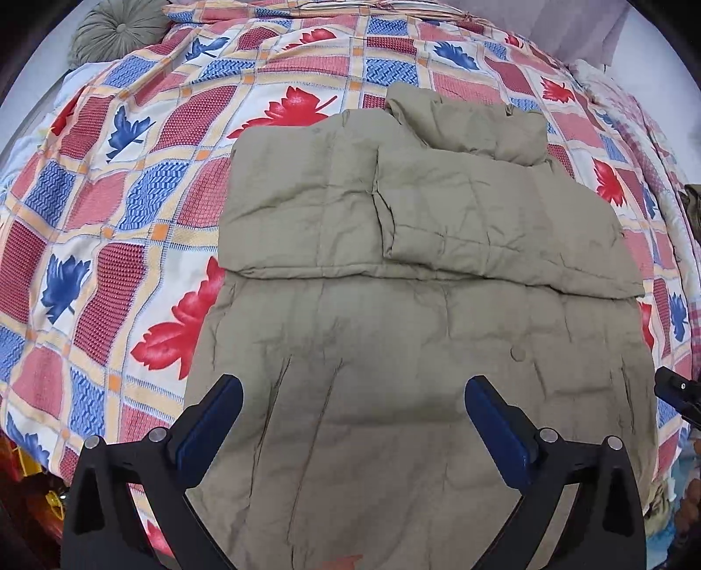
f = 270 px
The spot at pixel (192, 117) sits 28.5 cm from the camera.
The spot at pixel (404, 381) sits 18.5 cm from the camera.
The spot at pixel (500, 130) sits 26.3 cm from the camera.
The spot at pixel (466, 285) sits 22.2 cm from the camera.
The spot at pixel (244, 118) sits 29.4 cm from the camera.
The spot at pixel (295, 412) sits 17.6 cm from the camera.
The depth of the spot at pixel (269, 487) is 15.5 cm.
